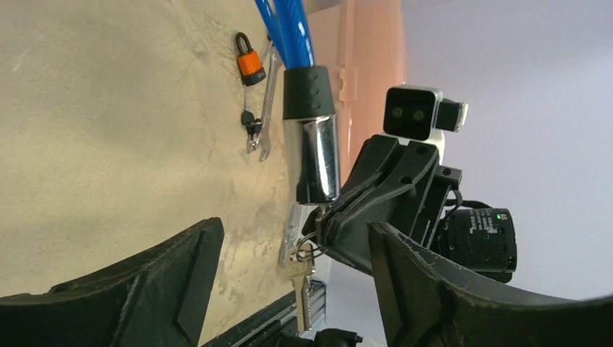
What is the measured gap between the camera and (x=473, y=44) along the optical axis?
2.467 ft

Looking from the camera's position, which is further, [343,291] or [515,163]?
[343,291]

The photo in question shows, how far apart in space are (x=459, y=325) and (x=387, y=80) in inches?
23.31

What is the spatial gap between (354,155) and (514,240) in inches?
14.48

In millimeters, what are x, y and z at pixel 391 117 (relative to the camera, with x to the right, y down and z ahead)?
(69, -50, 267)

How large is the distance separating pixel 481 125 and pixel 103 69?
73.8 cm

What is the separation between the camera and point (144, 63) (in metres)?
0.30

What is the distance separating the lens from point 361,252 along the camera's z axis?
0.572ft

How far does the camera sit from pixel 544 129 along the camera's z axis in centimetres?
67.5

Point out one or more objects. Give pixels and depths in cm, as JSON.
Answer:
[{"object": "spare key", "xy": [300, 277], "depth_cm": 15.2}, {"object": "orange padlock", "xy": [249, 64], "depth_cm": 44.9}, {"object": "chrome cylinder", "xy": [312, 155], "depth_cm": 12.9}, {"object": "wrench", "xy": [266, 101], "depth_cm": 52.7}]

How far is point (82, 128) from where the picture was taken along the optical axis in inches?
9.57

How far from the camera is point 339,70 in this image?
623 mm

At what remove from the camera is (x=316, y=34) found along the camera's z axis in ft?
2.21

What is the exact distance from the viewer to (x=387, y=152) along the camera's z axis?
227 millimetres

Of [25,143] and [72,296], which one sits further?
[25,143]

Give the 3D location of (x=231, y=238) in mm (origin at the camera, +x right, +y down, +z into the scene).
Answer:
(-111, 88, 433)

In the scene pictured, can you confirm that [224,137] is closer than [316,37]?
Yes

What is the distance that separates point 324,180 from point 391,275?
1.85 inches
